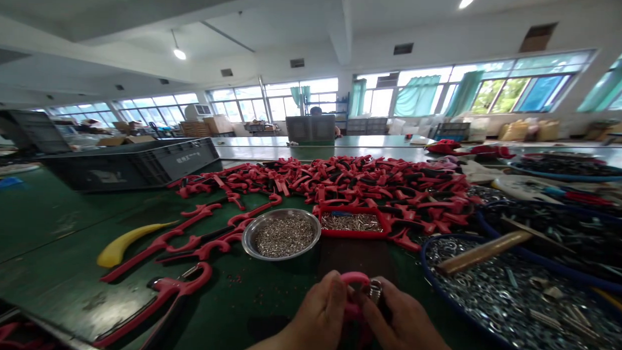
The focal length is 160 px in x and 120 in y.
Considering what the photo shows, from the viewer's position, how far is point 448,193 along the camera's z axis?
547mm

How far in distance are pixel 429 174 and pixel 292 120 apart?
1.684 meters

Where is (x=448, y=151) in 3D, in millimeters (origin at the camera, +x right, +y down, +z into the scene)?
(1052, -238, 1174)

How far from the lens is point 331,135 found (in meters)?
2.031

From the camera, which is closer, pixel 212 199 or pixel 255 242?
pixel 255 242

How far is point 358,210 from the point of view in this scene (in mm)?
466

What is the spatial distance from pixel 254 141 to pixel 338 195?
7664mm

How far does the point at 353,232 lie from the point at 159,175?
3.031ft

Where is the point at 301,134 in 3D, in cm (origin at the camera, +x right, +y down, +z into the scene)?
(-11.6, -67.2, 195.8)

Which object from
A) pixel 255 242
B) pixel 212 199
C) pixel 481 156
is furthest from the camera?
pixel 481 156

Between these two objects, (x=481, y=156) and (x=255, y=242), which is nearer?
(x=255, y=242)

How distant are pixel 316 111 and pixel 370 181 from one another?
2282 millimetres

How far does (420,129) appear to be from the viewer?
199.44 inches

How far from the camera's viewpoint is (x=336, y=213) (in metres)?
0.474

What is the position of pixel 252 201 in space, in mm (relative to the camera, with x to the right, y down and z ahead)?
(-236, 140, 623)

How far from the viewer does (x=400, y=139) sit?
5.069 m

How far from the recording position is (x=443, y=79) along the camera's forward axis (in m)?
4.545

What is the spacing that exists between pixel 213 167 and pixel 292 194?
96.6 centimetres

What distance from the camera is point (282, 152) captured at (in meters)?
7.461

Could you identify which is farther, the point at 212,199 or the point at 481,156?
the point at 481,156

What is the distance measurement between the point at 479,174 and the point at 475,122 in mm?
6274

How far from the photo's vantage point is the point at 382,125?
204.95 inches

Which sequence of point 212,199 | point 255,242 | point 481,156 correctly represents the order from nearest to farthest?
1. point 255,242
2. point 212,199
3. point 481,156
